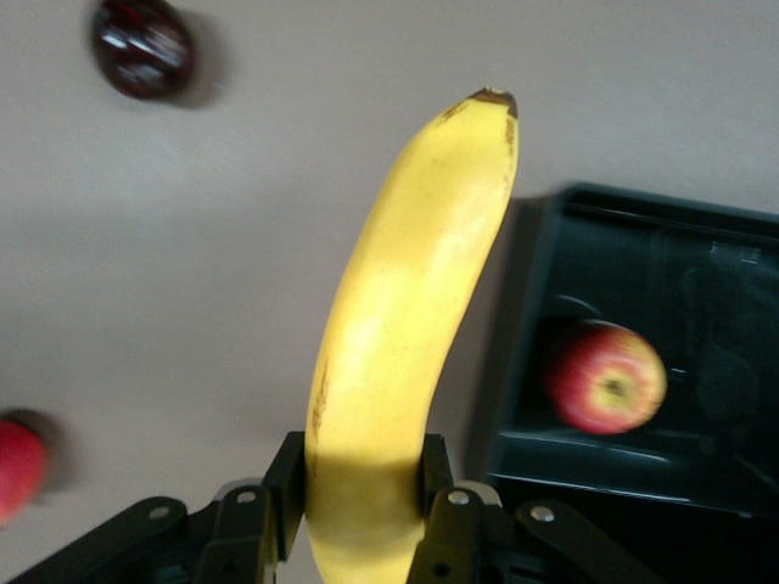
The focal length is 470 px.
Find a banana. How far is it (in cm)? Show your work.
Pixel: (433, 222)
Edges: (329, 315), (449, 346)
Apparent span = √((449 - 329)² + (346 - 315)²) = 124 px
Physical span ≈ 3.5 cm
Depth = focal length · physical span / apparent span = 470 · 3.5 / 124 = 13.3 cm
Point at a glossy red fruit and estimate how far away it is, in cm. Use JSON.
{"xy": [141, 39], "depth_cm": 26.7}
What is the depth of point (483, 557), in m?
0.104
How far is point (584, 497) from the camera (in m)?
0.385
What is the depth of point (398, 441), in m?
0.135
